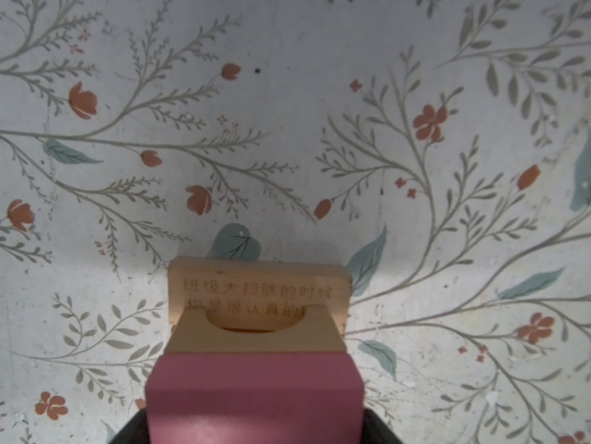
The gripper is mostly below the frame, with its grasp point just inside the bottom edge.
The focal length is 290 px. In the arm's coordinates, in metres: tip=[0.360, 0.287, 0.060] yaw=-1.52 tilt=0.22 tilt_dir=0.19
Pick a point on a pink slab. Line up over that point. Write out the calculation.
Pink slab: pixel (255, 410)
Where the gripper would land: (254, 425)
Gap right in the picture ≈ 0.001 m
Gap up in the picture ≈ 0.015 m
Picture right, in the arm's axes = (cos(yaw), sin(yaw)) = (cos(-1.52), sin(-1.52)) = (0.051, -0.999)
Picture up, in the arm's axes = (-sin(yaw), cos(yaw)) = (0.999, 0.051)
Move = gap right · picture right + gap up · picture up = 0.001 · (0.051, -0.999) + 0.015 · (0.999, 0.051) = (0.015, 0.000) m
New position = tip + move = (0.360, 0.287) + (0.015, 0.000) = (0.375, 0.287) m
Distance to move = √(0.015² + 0.000²) = 0.015 m
Lined up before the move (within 0.02 m)? 0.015 < 0.02, so yes
